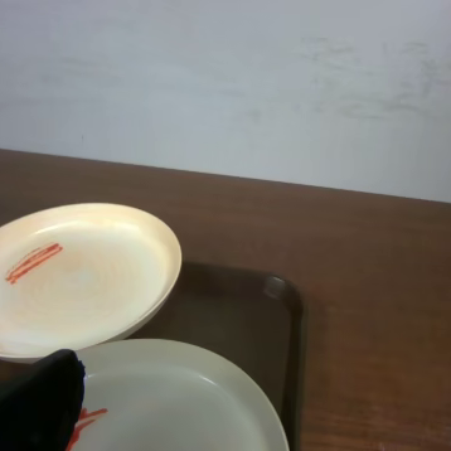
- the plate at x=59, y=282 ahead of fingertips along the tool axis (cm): 23.0
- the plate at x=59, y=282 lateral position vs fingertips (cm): left: 19.1
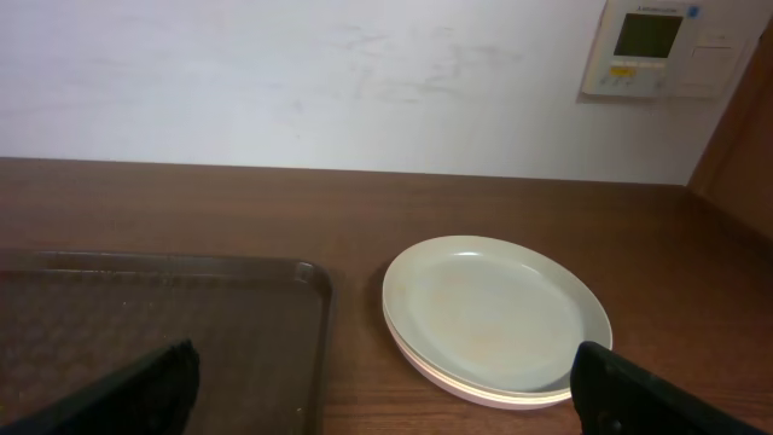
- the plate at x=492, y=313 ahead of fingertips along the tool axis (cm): 21.0
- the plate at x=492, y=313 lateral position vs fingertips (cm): right: 9.6
